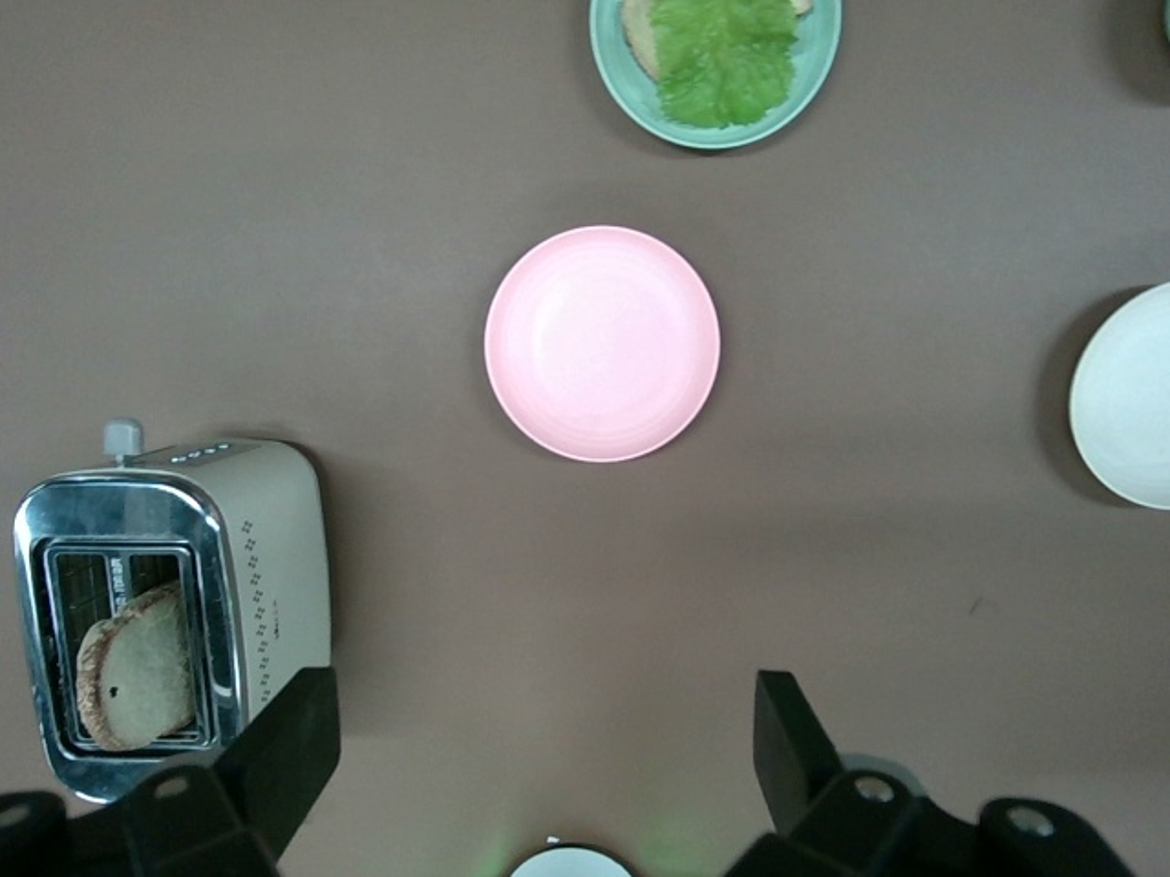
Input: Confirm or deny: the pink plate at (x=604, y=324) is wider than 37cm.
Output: no
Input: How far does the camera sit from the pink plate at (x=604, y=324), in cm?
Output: 62.1cm
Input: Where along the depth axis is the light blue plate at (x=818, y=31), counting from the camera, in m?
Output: 0.570m
